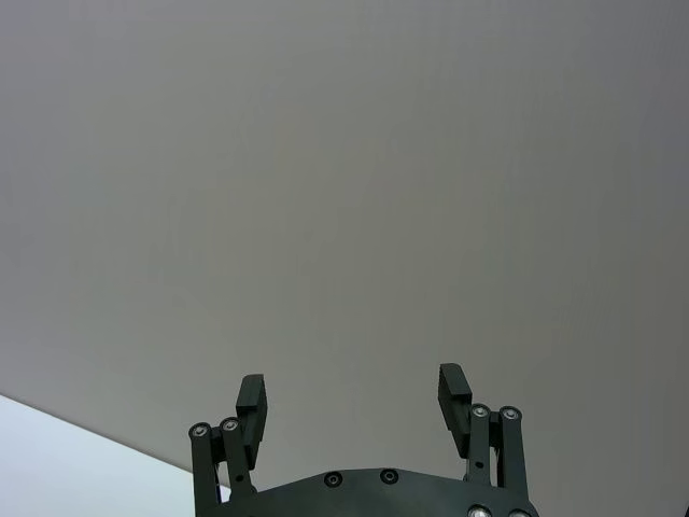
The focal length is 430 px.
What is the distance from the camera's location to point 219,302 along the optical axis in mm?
317

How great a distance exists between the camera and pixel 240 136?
0.28 metres

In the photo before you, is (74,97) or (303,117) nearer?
(303,117)

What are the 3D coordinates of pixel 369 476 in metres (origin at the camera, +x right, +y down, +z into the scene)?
(0.007, 0.053, 0.103)

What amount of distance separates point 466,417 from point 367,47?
0.671 feet

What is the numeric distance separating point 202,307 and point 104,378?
138 millimetres

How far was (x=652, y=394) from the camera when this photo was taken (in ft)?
0.74

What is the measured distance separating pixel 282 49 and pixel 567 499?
1.071ft

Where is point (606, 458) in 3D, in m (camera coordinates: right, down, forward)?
(0.153, 0.115, 0.242)

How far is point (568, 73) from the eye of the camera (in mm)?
211

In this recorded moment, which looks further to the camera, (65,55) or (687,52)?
(65,55)

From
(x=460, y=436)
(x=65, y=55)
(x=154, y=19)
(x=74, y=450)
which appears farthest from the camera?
(x=74, y=450)

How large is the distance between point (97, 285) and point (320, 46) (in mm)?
266

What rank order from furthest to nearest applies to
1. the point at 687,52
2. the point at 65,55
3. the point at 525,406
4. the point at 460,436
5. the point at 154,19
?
the point at 65,55 → the point at 154,19 → the point at 525,406 → the point at 687,52 → the point at 460,436

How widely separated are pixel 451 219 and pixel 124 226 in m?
0.25

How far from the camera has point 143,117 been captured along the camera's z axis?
307 millimetres

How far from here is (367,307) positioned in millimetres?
276

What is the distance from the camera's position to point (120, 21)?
296 mm

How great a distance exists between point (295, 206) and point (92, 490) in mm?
271

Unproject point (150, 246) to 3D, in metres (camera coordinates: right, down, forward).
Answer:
(-0.148, -0.010, 0.329)

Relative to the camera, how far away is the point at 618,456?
24.0cm

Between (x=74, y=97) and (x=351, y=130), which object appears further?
(x=74, y=97)

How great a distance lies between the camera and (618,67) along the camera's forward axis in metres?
0.20
